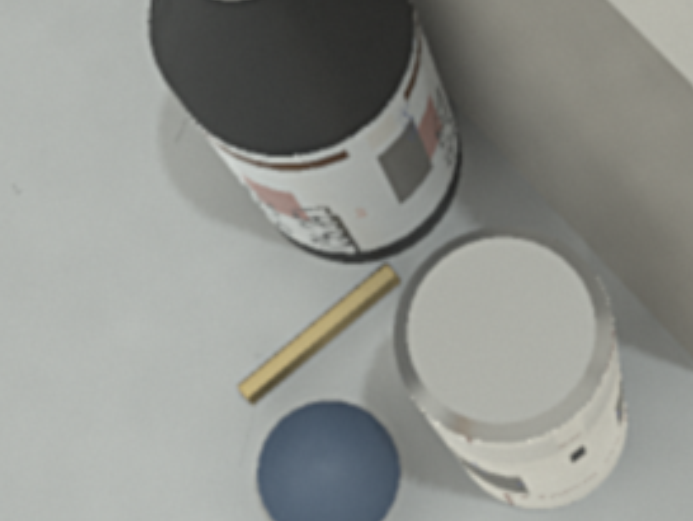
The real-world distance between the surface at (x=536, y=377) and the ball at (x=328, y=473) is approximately eleven centimetres.
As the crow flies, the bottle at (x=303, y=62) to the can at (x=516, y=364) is nine centimetres.
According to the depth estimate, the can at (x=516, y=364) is forty-three centimetres from the camera.
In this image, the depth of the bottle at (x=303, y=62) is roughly forty-four centimetres.
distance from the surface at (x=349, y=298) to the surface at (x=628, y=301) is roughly nine centimetres
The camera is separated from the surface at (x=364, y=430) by fifty-three centimetres.
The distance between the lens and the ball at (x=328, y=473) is fifty-two centimetres.
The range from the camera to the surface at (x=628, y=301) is fifty-six centimetres.
